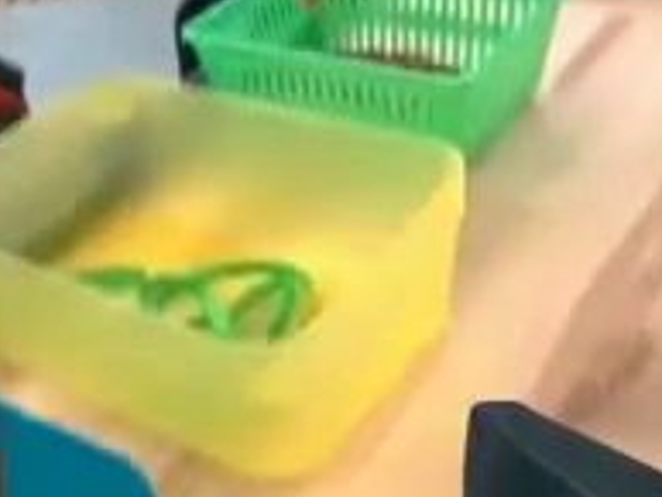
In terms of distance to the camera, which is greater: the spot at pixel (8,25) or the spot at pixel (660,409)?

spot at pixel (8,25)

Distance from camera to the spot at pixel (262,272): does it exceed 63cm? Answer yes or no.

no

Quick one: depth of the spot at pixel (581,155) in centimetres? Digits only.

51.6

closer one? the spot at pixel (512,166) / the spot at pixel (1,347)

spot at pixel (1,347)

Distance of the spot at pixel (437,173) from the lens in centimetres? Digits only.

40.5

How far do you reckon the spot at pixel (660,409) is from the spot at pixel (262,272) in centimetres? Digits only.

15.6

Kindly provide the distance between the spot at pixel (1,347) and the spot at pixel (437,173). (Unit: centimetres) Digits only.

17.8

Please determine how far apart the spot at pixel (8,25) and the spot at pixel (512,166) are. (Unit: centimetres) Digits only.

267.5

